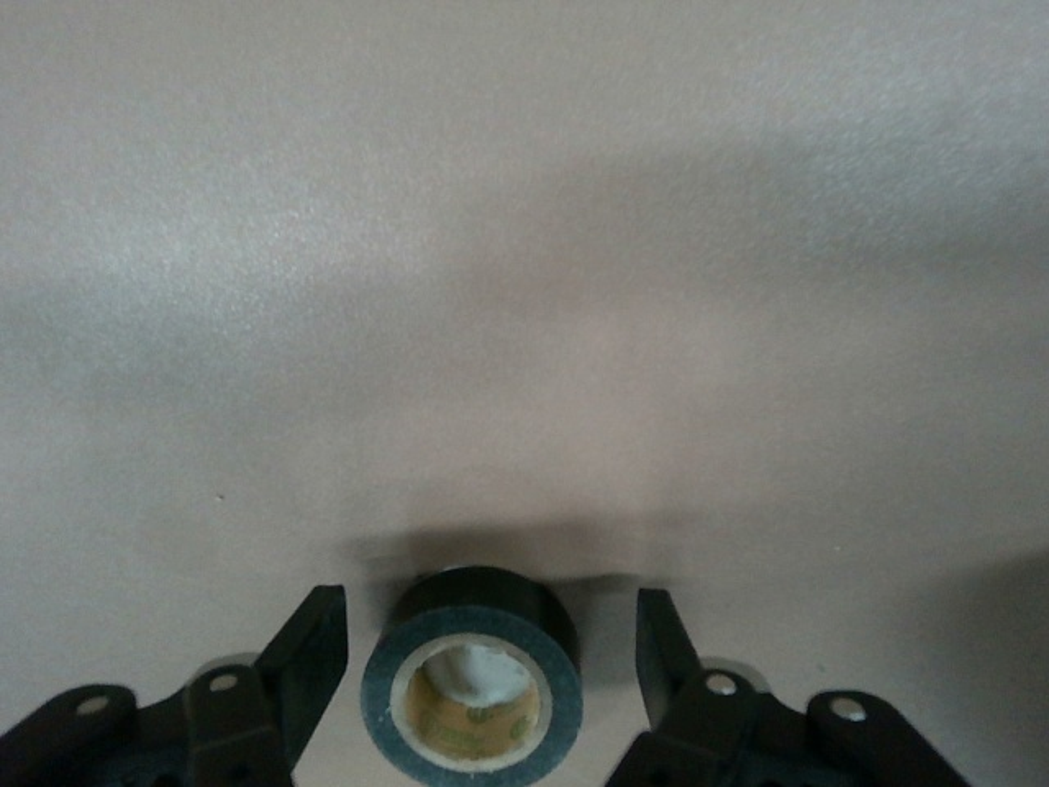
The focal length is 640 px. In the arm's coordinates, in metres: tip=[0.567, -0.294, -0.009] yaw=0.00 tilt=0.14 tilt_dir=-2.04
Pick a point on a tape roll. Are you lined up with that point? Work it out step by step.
Tape roll: pixel (471, 689)
Spot straight below the gripper: (489, 640)
Gap right in the image: about -0.004 m
Gap up in the image: about -0.007 m
Image right, in the arm's axes = (cos(yaw), sin(yaw)) = (cos(0.00), sin(0.00)) = (1.000, 0.000)
Image up, in the arm's axes = (-sin(yaw), cos(yaw)) = (0.000, 1.000)
Move = gap right * image right + gap up * image up = -0.004 * (1.000, 0.000) + (-0.007) * (0.000, 1.000) = (-0.004, -0.007) m
Target = tip + move = (0.567, -0.294) + (-0.004, -0.007) = (0.563, -0.301) m
Length of the move = sqrt((-0.004)^2 + (-0.007)^2) = 0.008 m
Lined up (within 0.02 m)? 0.008 < 0.02, so yes
